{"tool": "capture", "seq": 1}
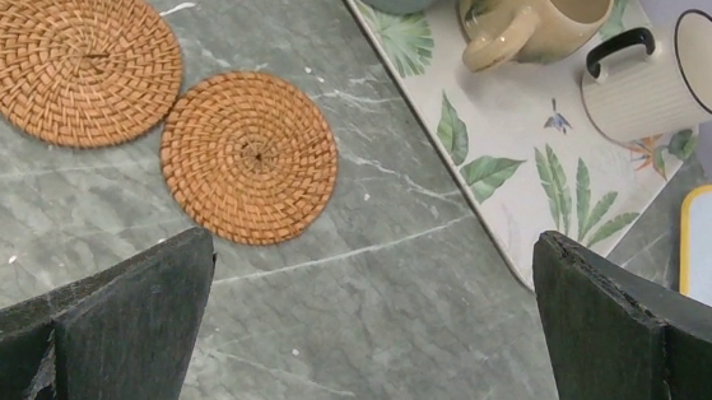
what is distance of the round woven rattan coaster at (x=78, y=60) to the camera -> 29.5 cm
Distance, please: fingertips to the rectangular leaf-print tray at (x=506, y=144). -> 30.4 cm
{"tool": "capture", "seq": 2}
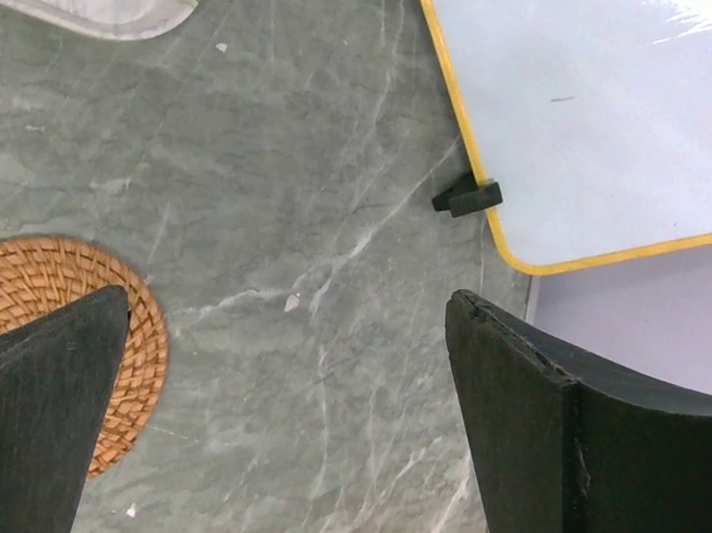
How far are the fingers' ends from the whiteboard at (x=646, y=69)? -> 24.9 cm
